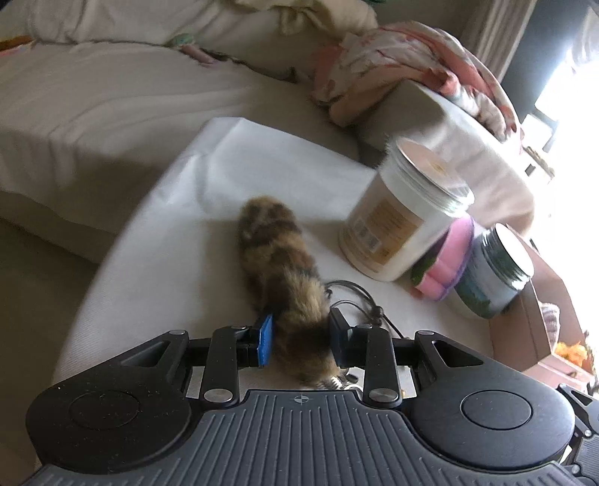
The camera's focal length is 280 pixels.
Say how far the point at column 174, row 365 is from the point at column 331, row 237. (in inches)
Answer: 7.6 inches
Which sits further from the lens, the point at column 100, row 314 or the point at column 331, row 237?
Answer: the point at column 331, row 237
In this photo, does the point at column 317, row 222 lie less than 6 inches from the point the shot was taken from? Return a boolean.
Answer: false
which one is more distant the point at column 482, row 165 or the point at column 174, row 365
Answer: the point at column 482, row 165
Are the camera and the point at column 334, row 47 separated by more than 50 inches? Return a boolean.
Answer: false
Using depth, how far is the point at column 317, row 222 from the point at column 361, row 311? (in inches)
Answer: 3.6 inches
